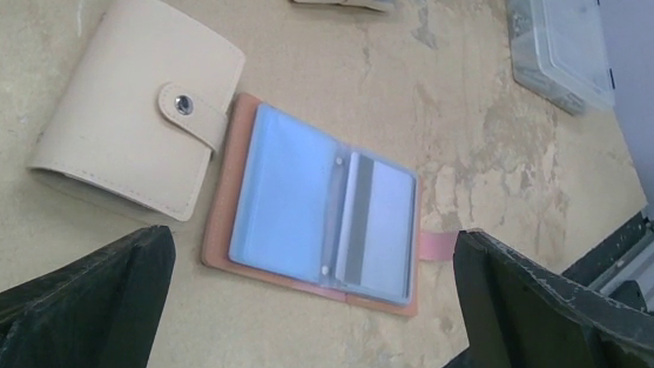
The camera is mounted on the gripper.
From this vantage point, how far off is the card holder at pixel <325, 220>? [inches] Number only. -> 12.4
